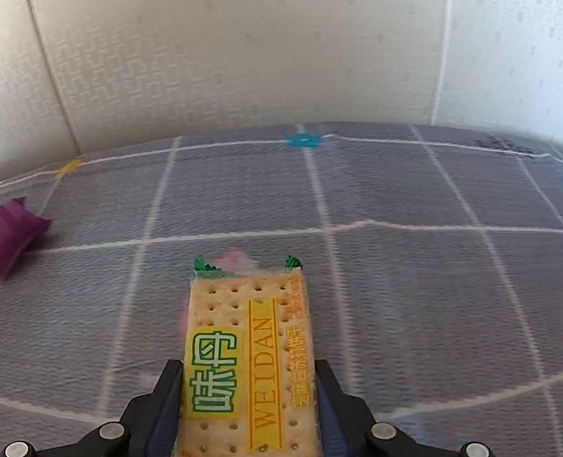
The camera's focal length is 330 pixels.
am i right that the cracker packet at [248, 383] is further from camera than the purple pouch at [9, 233]
no

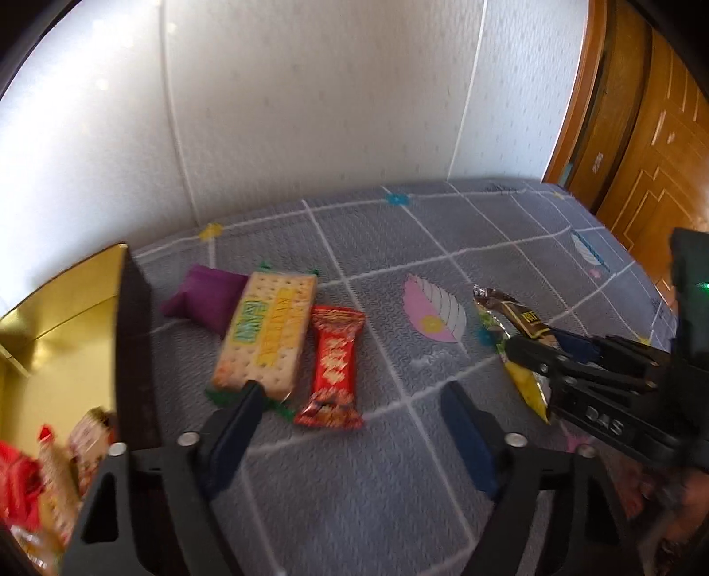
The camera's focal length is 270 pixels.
am i right that the red snack bar at [335, 367] is further from camera than the surface at [480, 283]
no

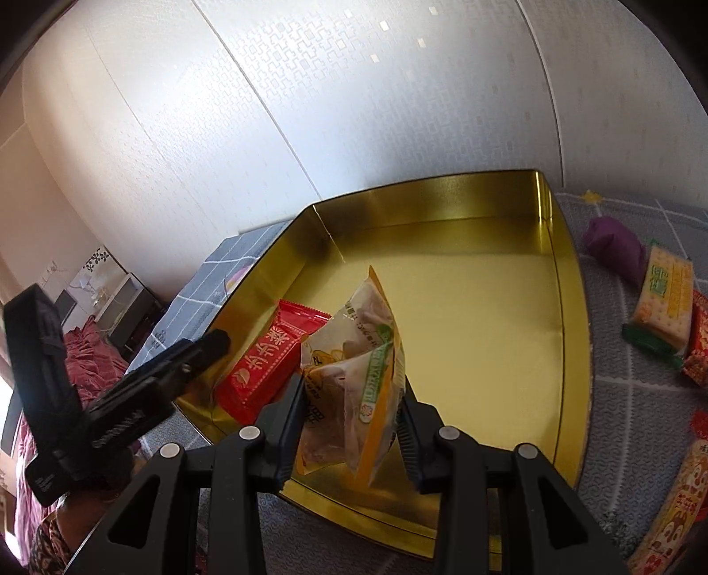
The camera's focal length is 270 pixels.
am i right that the tray at [487, 319] is further from camera than the surface at [472, 200]
no

